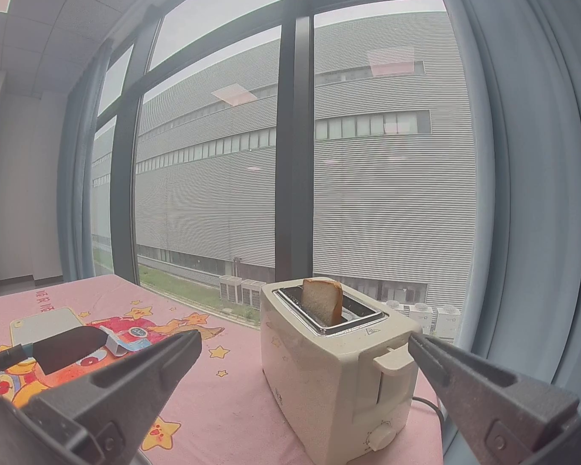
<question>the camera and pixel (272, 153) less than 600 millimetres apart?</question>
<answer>no</answer>
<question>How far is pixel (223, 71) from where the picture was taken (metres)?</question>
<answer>about 0.982 metres</answer>
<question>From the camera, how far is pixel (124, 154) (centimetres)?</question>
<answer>about 140.4 centimetres</answer>
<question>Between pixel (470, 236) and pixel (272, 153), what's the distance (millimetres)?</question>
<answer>about 781 millimetres</answer>
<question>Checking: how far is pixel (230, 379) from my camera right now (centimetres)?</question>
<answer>about 32.8 centimetres</answer>
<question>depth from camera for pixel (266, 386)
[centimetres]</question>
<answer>about 31.7 centimetres</answer>
